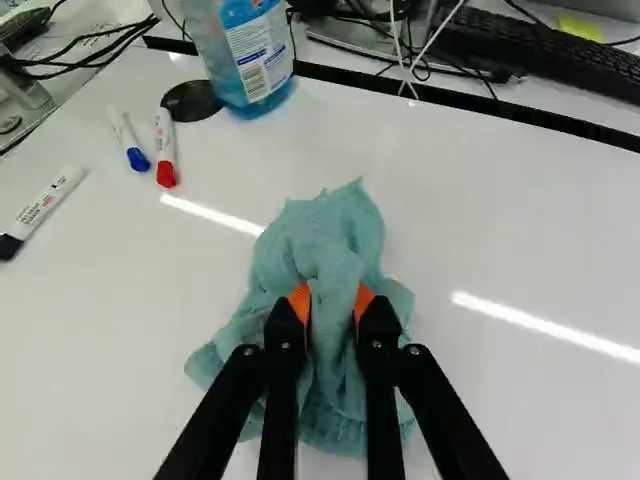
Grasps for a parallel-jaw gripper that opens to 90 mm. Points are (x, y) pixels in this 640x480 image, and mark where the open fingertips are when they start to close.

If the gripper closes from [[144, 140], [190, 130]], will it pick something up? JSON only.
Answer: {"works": true}

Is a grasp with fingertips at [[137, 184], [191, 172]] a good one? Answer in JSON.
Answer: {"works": false, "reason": "off_balance"}

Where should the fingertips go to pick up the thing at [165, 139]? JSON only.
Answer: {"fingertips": [[151, 151], [183, 144]]}

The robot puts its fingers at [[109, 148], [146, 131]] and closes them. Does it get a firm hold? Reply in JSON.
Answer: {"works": true}

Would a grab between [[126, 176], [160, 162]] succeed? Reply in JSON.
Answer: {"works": false, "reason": "slips"}

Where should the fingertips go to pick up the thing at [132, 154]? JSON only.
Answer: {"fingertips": [[112, 146], [143, 132]]}

